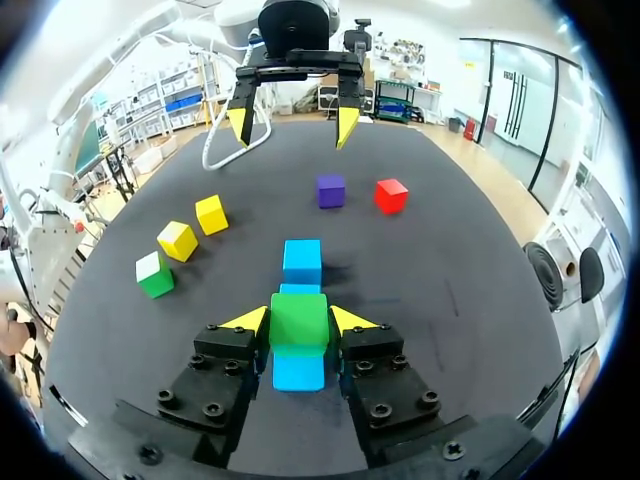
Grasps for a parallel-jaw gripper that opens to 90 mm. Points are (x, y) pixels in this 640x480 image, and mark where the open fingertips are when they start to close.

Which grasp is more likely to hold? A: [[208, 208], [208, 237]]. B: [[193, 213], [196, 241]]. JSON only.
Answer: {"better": "A", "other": "slips"}

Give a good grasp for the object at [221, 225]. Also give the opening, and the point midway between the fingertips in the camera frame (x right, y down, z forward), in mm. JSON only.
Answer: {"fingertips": [[194, 227], [233, 212]], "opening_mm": 52, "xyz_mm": [-111, -15, 237]}

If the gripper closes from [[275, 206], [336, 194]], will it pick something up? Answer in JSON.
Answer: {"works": false, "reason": "finger_hits_object"}

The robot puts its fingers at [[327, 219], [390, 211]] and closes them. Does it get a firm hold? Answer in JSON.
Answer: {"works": false, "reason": "misses"}

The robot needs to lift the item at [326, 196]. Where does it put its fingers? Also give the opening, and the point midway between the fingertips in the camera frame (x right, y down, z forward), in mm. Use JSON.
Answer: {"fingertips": [[299, 201], [358, 192]], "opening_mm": 78, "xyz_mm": [29, -45, 261]}

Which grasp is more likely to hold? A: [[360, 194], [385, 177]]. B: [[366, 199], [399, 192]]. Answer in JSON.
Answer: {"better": "B", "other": "misses"}

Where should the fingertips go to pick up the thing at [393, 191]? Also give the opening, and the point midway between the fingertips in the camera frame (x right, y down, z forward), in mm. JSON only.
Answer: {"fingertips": [[365, 205], [408, 195]], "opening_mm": 71, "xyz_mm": [105, -42, 254]}

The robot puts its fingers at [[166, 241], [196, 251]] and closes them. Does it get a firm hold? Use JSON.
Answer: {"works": true}

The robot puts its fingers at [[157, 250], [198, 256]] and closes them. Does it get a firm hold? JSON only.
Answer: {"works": true}

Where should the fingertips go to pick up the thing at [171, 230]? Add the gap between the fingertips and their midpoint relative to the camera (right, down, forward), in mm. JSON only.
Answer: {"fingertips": [[158, 253], [206, 239]], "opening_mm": 65, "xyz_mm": [-141, 16, 208]}

